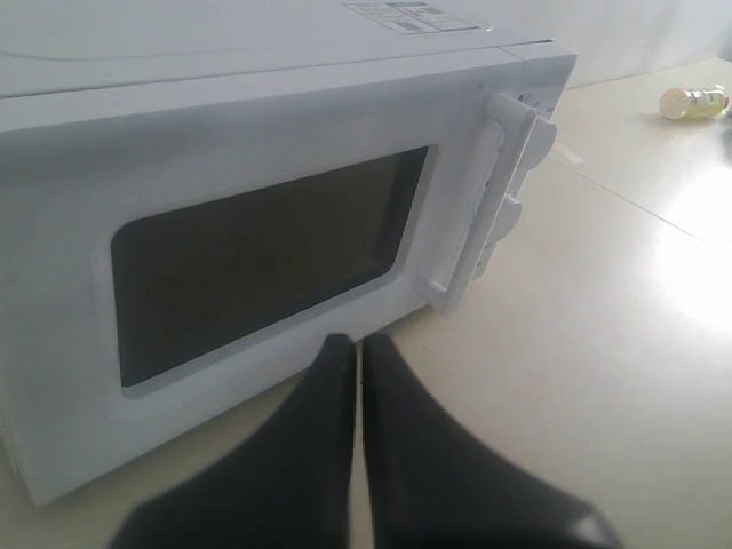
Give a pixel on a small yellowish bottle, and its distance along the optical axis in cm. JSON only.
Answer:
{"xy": [694, 103], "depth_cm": 116.2}

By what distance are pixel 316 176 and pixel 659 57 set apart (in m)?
1.401

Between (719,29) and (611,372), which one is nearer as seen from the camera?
(611,372)

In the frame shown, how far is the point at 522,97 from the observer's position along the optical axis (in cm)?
40.7

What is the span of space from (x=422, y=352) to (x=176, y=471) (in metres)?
0.227

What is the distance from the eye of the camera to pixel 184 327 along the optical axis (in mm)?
328

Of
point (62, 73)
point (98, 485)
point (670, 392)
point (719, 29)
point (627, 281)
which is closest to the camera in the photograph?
point (62, 73)

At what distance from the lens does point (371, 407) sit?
83 millimetres

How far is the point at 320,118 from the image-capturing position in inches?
11.04

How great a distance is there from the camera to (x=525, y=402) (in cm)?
48.3

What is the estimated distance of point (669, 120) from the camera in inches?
45.70

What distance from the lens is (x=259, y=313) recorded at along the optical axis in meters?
0.368

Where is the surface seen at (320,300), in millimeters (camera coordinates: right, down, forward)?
(-31, 37, 405)

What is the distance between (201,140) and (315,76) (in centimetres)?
7.2

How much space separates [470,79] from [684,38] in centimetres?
139.9

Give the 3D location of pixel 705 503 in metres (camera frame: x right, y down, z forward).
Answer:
(0.259, 0.193, 0.431)

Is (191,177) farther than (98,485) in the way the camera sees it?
No

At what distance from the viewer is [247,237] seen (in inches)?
12.30
